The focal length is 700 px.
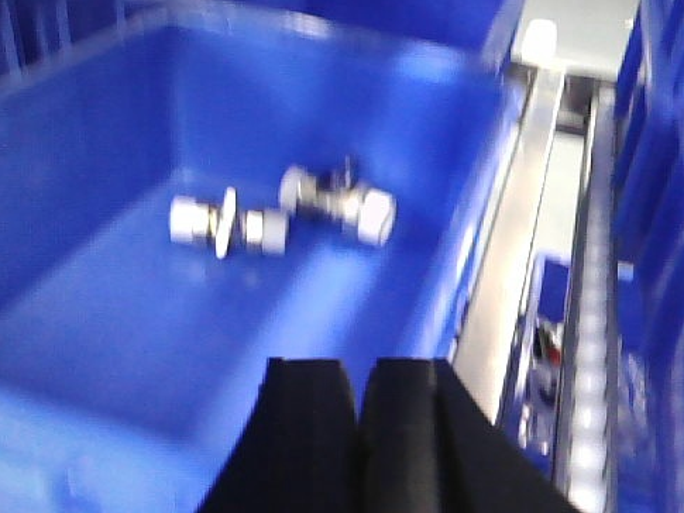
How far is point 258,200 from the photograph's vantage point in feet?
2.10

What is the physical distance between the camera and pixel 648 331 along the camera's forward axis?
0.51 meters

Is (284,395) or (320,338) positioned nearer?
(284,395)

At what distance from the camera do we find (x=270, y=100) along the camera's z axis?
609 mm

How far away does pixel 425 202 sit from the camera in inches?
23.94

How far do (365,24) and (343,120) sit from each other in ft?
1.41

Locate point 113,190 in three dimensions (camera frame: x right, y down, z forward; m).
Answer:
(-0.186, -0.054, 0.573)

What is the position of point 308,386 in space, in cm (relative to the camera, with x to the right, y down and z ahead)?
(-0.5, 2.0, 10.9)

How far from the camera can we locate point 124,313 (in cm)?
50.2

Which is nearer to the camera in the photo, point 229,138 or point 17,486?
point 17,486

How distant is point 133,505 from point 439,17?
0.83 meters

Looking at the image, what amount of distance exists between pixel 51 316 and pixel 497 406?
309mm

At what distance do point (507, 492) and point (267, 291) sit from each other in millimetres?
458

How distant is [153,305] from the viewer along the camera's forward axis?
1.681 feet

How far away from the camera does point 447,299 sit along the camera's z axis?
32.9 centimetres

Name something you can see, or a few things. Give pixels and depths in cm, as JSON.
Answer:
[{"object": "blue box", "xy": [35, 188], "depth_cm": 48.8}]

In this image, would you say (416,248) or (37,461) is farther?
(416,248)

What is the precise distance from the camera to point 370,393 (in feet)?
0.36
